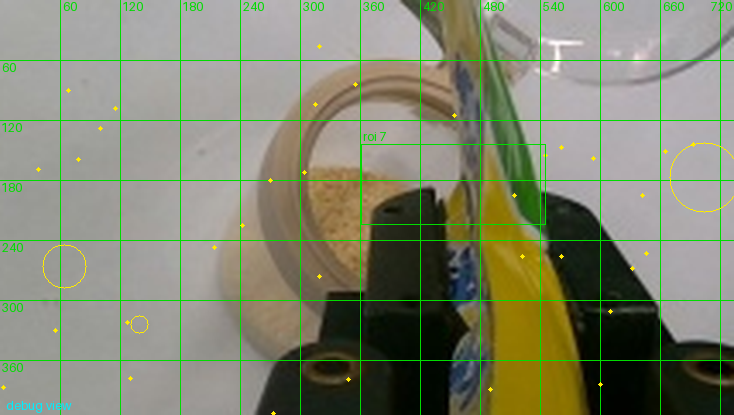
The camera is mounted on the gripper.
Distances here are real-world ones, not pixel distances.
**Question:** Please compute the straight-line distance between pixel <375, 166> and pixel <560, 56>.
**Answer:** I get 4.5 inches.

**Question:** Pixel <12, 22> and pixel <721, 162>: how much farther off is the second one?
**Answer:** Just about 3.6 inches.

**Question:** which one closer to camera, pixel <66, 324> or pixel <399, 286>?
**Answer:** Pixel <399, 286> is closer.

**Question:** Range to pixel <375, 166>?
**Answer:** It's about 12.1 inches away.

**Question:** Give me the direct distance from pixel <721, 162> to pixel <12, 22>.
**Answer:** The distance is about 12.7 inches.

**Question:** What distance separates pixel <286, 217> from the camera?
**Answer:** Pixel <286, 217> sits about 7.4 inches away.

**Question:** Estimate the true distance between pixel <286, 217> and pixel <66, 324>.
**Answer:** 4.2 inches or so.

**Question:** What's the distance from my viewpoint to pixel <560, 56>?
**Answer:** 8.1 inches or so.

